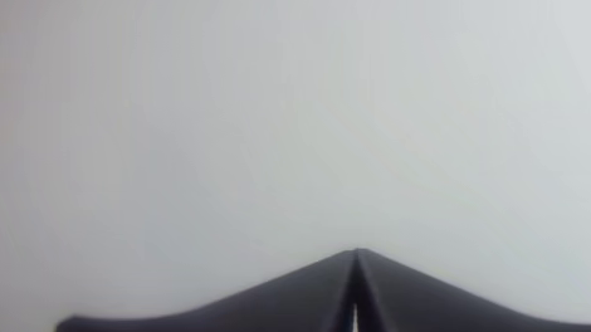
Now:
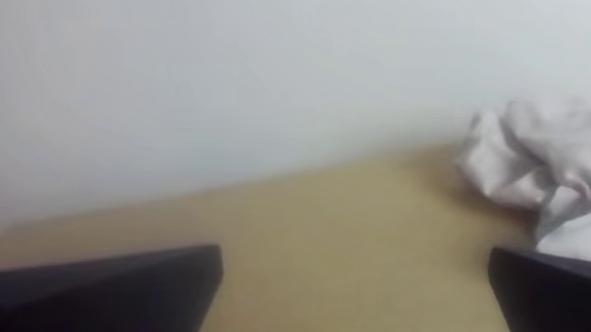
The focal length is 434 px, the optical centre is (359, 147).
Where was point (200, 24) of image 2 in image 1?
[216, 248]
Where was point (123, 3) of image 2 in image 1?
[142, 211]
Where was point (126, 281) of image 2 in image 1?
on the gripper
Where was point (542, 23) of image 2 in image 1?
[541, 257]
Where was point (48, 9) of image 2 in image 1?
[66, 194]
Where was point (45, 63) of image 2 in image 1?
[60, 245]
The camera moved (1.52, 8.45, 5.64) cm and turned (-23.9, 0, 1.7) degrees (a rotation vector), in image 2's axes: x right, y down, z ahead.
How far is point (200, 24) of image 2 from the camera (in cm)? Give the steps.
In image 1: (216, 248)
Lens distortion: too large to triangulate
Depth ≈ 66.4 cm
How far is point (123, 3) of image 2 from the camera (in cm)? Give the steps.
In image 1: (142, 211)
Lens distortion: too large to triangulate
Depth ≈ 66.6 cm
